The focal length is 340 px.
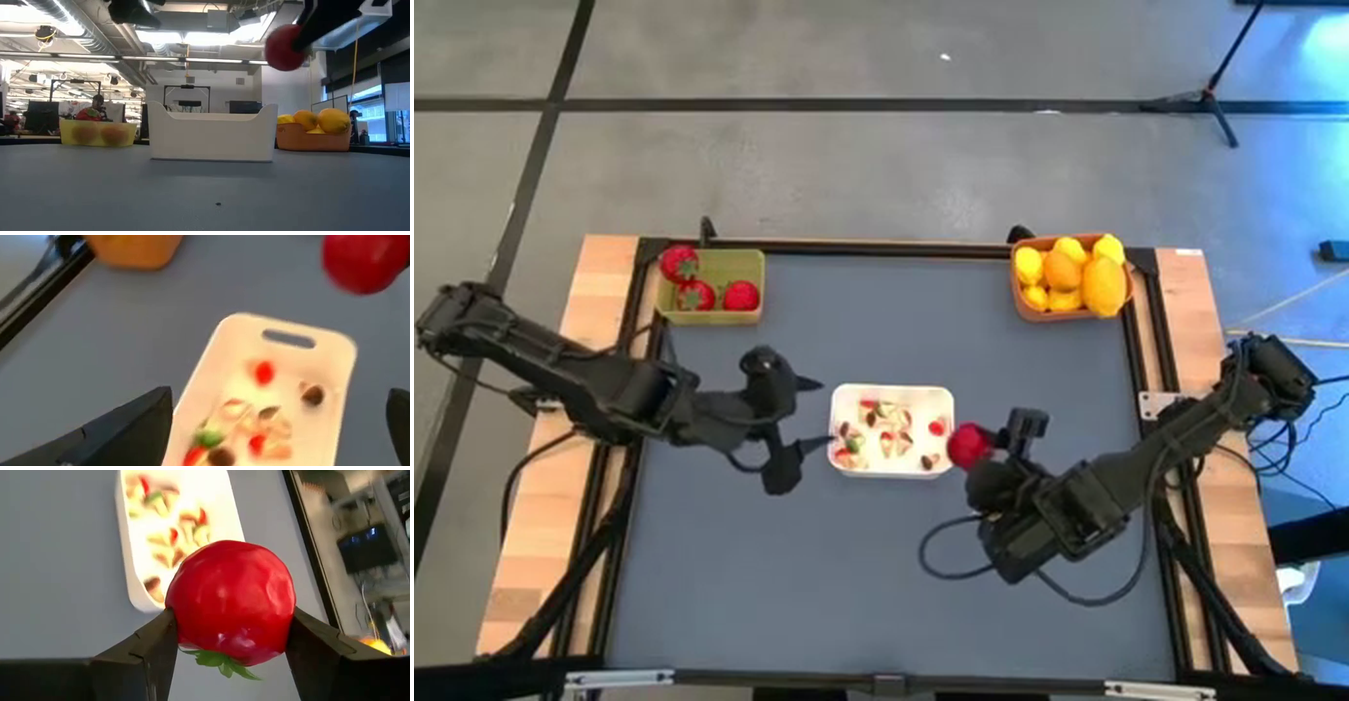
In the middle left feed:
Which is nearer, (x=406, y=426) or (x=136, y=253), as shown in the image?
(x=406, y=426)

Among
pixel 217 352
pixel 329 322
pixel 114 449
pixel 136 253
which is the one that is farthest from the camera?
pixel 136 253

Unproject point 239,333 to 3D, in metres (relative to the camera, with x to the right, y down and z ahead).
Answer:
(0.038, -0.019, 0.363)

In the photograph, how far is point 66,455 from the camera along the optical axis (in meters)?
0.067

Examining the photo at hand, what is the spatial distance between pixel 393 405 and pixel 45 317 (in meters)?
0.515

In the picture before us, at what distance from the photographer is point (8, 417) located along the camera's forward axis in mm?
410

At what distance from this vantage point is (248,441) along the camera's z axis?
33.8 centimetres

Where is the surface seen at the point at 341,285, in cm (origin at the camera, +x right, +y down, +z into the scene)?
(10.7, -5.1, 25.1)

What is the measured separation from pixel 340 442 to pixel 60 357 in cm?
35.9

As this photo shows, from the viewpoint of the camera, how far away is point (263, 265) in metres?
0.539

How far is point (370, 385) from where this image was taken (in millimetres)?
368

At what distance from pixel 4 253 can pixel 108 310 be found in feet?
7.348

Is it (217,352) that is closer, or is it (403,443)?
(403,443)

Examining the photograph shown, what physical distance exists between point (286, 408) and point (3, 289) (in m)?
2.155

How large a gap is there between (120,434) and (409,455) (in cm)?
7.6

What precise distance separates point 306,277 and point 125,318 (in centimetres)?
27.8

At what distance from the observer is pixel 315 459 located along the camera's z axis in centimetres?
31.6

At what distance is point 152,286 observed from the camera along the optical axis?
1.753 feet

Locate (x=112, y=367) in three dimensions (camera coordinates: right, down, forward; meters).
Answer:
(-0.113, 0.021, 0.437)

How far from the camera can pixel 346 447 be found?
0.326m

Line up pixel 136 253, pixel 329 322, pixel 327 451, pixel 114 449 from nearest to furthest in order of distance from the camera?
1. pixel 114 449
2. pixel 327 451
3. pixel 329 322
4. pixel 136 253

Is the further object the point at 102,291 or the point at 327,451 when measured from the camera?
the point at 102,291

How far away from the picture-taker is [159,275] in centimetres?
55.0
